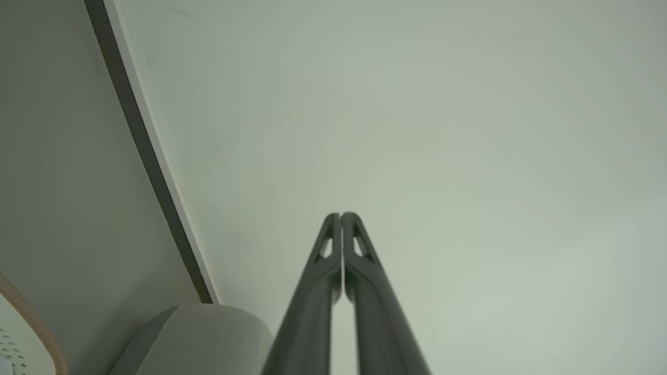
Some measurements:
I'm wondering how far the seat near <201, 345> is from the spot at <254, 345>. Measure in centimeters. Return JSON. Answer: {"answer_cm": 11.7}
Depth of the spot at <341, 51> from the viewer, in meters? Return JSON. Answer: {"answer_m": 0.559}
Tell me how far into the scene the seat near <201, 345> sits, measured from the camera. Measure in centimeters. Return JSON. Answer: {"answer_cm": 58.4}
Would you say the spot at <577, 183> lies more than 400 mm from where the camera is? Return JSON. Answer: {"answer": true}
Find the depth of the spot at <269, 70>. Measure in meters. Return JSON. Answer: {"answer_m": 0.581}
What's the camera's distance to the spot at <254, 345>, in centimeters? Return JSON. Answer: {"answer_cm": 61.5}
